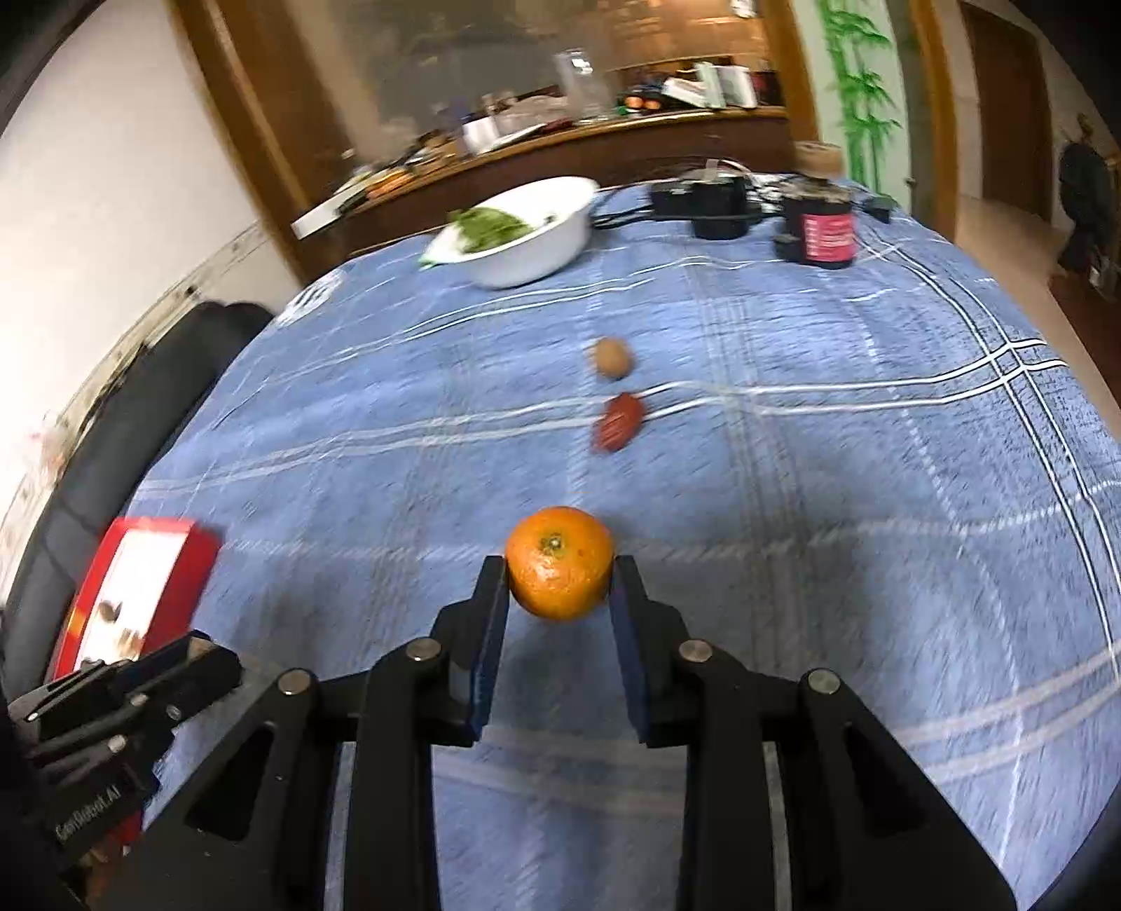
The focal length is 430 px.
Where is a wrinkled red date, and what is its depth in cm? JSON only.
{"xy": [621, 422], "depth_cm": 17.3}
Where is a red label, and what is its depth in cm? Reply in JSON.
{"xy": [831, 238], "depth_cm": 20.9}
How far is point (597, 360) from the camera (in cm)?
19.8
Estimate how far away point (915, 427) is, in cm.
13.3
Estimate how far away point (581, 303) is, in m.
0.271
